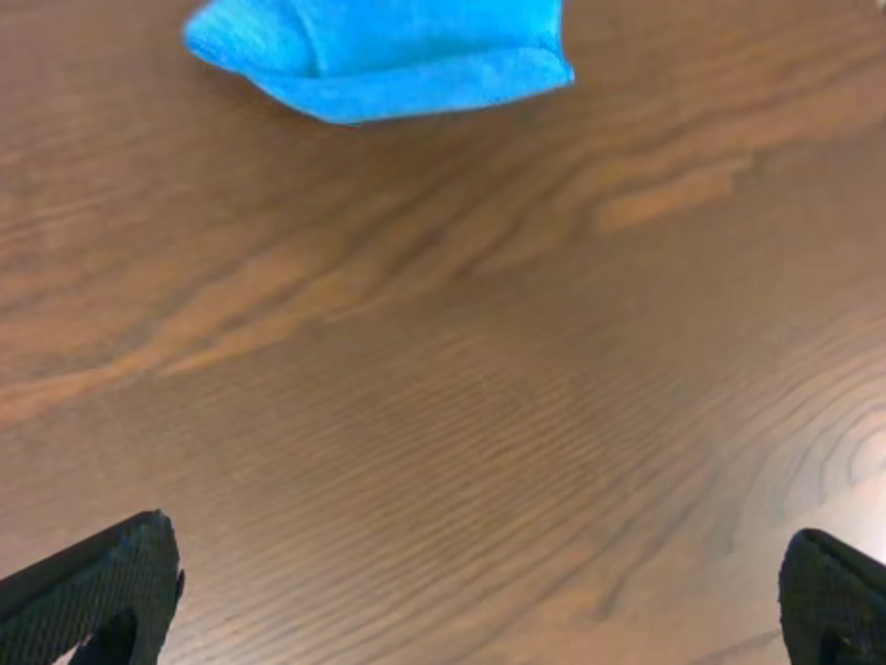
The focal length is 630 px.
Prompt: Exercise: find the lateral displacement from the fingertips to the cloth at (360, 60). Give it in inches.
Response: 2.4 inches left to line up with the cloth at (360, 60).

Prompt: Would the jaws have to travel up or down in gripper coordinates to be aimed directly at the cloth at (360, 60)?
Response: For pointing at the cloth at (360, 60), the required vertical shift in the gripper's own frame is up.

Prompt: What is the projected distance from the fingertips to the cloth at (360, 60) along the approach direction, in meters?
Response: Still 0.268 meters.

